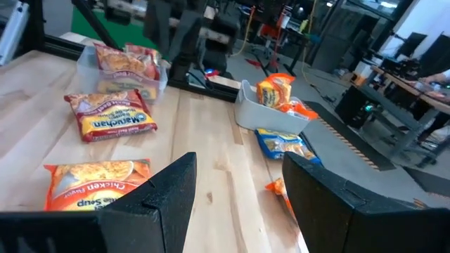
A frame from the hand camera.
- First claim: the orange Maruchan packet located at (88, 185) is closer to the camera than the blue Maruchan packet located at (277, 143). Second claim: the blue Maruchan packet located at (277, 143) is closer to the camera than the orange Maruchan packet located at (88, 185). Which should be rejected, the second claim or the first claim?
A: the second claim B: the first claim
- A
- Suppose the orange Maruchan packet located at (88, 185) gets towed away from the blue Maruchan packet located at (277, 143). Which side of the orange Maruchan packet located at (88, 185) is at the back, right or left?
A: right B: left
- A
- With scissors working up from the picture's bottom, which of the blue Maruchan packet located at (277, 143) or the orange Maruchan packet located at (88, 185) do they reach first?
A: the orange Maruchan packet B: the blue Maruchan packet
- A
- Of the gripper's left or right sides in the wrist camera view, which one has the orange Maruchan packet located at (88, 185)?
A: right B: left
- B
